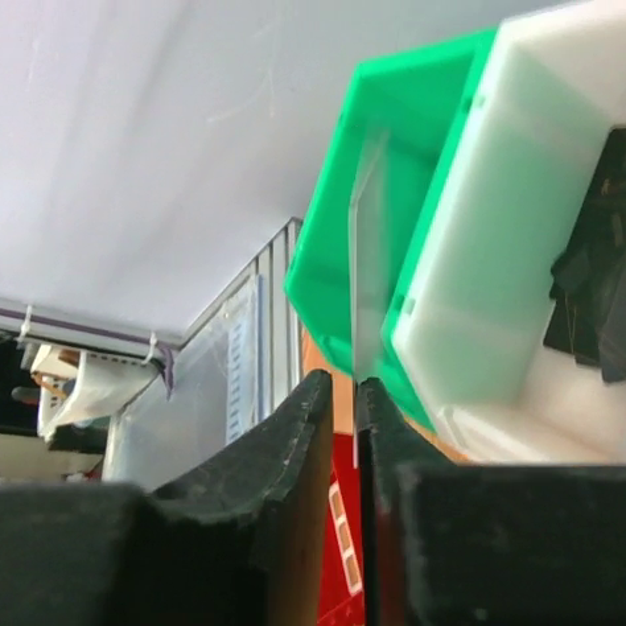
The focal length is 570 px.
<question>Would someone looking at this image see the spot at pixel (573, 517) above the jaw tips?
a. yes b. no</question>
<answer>b</answer>
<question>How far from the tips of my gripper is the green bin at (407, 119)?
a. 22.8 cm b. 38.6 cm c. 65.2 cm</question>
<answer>a</answer>
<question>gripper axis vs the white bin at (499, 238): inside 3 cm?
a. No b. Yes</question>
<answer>a</answer>
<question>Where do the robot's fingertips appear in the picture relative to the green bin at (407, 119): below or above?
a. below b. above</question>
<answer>a</answer>
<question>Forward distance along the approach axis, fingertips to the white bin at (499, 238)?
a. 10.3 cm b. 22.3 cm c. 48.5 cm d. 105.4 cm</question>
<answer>a</answer>
